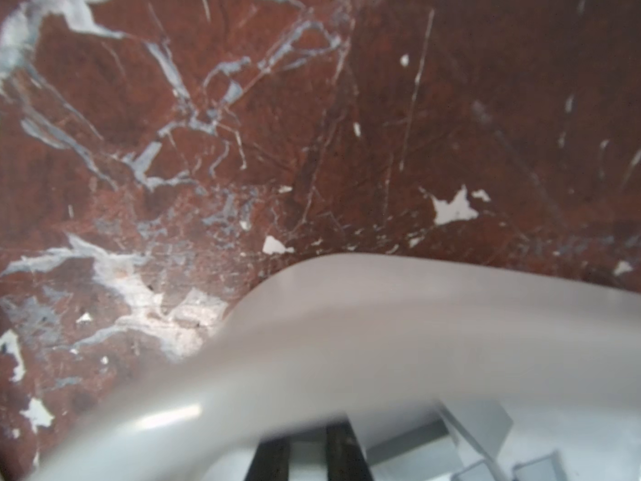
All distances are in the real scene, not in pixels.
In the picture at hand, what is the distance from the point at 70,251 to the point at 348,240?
7.9cm

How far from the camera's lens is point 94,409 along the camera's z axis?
0.10 meters

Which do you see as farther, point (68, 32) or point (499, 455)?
point (499, 455)

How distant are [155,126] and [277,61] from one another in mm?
35

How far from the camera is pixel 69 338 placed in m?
0.09

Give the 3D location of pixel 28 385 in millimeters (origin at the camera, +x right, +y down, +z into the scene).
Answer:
(-93, 43, 92)

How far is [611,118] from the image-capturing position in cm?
8.3

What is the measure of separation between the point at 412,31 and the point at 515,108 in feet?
0.10

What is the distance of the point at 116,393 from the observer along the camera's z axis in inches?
3.69

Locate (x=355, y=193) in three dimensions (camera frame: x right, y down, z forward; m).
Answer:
(0.009, -0.012, 0.084)

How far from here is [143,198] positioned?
82mm

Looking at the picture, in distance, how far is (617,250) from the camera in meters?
0.09

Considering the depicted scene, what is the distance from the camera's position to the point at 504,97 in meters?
0.08

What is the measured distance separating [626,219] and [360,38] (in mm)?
85

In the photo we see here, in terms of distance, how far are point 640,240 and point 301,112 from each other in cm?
9.9

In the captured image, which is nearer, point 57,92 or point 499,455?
point 57,92

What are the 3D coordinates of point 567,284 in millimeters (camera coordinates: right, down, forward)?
(70, 12, 92)

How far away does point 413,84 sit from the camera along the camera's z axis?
7.9 centimetres

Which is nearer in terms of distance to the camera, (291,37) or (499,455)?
(291,37)

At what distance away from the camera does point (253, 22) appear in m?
0.07
